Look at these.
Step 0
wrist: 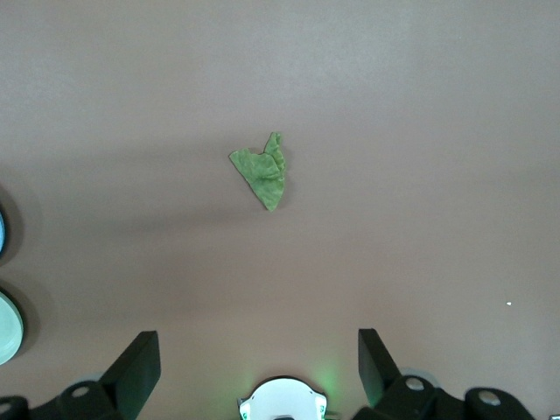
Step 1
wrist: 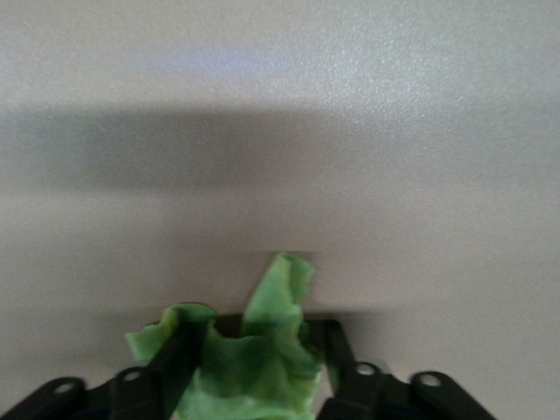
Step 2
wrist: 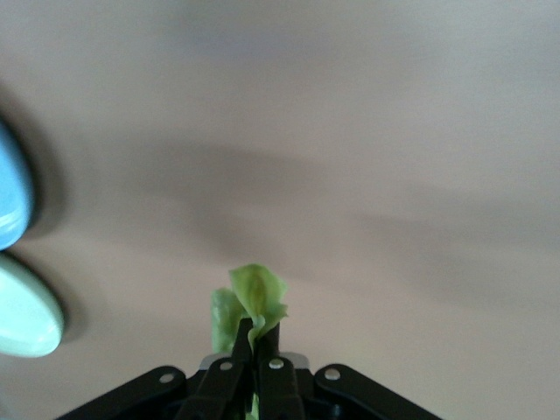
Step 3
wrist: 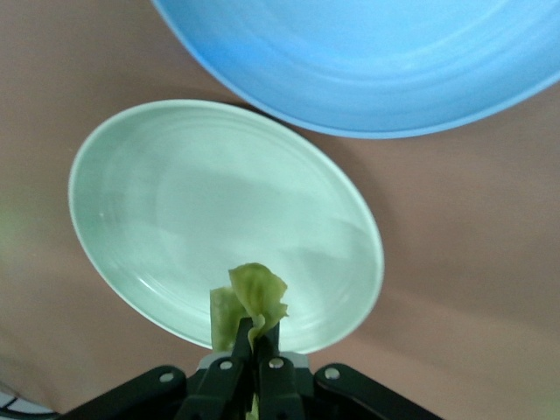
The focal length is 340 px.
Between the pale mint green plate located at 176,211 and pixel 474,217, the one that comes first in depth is pixel 474,217.
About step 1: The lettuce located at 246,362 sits 13.3 centimeters from the camera.
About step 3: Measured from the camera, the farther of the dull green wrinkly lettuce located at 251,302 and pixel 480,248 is pixel 480,248.
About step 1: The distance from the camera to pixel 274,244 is 13.6 centimeters.
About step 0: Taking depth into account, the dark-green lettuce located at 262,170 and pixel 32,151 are 37.6 centimeters apart.
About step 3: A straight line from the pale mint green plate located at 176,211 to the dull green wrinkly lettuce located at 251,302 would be 10.0 centimeters long.
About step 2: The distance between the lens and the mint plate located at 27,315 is 41.3 centimeters.
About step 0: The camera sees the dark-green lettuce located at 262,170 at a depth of 55.3 centimeters.
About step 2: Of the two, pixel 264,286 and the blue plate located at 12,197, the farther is the blue plate located at 12,197.
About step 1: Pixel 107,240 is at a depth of 13.6 centimeters.
